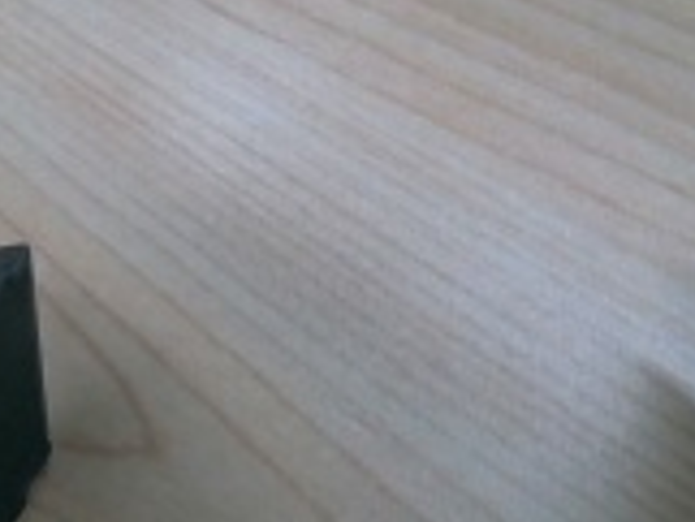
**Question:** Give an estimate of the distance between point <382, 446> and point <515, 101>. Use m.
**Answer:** 0.052m

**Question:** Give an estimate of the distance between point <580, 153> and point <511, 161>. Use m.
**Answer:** 0.010m

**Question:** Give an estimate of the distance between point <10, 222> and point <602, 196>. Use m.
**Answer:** 0.075m

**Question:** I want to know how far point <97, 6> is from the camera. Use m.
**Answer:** 0.133m

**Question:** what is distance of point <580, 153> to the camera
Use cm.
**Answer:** 12.6cm

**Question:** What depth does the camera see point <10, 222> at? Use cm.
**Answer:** 11.6cm

